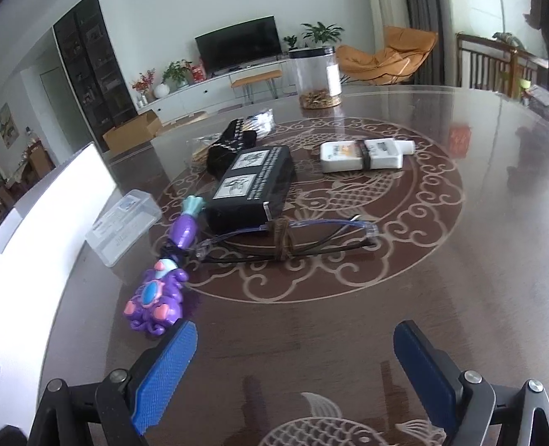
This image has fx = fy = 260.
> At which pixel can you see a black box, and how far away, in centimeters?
(x=252, y=185), 21.9 cm
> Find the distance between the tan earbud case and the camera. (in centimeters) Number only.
Not in the image.
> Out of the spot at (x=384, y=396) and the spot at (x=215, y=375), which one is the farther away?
spot at (x=215, y=375)
